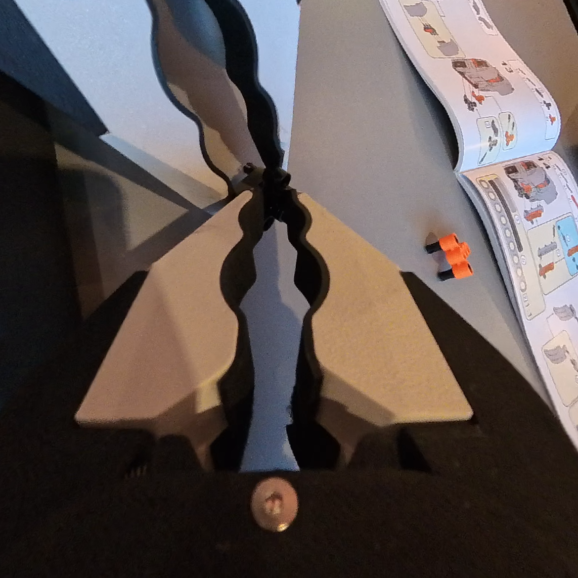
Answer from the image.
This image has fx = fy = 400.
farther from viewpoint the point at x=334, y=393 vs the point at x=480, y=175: The point at x=480, y=175.
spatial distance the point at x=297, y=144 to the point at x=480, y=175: 0.130 meters.
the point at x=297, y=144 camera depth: 0.188 meters.
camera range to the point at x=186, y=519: 0.054 meters.
